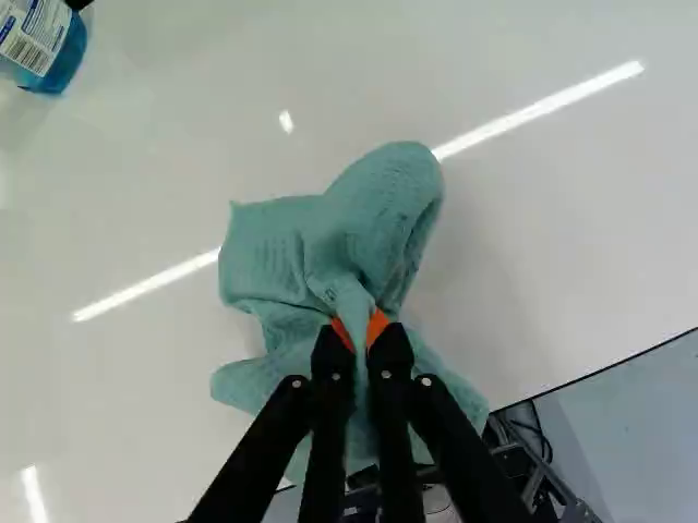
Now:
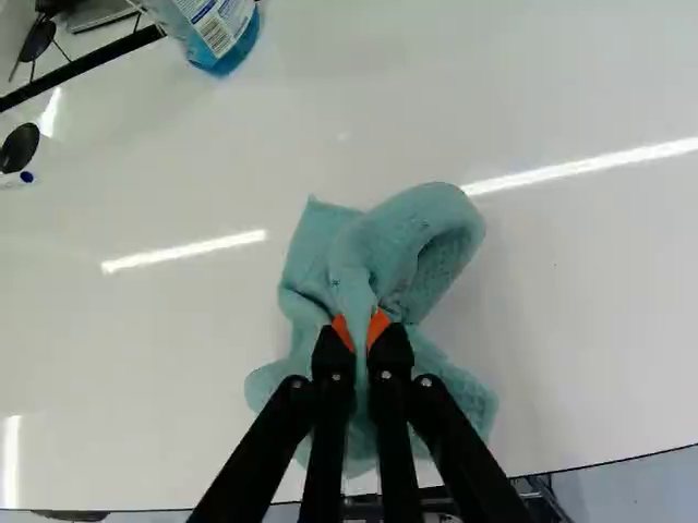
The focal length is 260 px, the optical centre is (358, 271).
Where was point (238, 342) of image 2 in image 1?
[105, 370]
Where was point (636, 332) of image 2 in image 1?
[496, 270]
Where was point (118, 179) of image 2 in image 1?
out of view
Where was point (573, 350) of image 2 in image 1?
[432, 303]
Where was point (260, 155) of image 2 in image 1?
[98, 166]
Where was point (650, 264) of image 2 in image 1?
[502, 192]
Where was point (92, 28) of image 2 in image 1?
out of view
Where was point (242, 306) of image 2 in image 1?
[103, 331]
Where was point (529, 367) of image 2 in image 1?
hidden
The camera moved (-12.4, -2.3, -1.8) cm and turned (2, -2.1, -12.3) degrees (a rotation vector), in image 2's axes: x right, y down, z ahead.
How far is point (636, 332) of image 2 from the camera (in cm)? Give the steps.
In image 1: (496, 270)
Lens distortion: too large to triangulate
Depth by eye ≈ 21.2 cm
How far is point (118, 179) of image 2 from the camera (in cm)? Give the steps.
In image 1: out of view, so can't triangulate
Depth by eye ≈ 33.2 cm
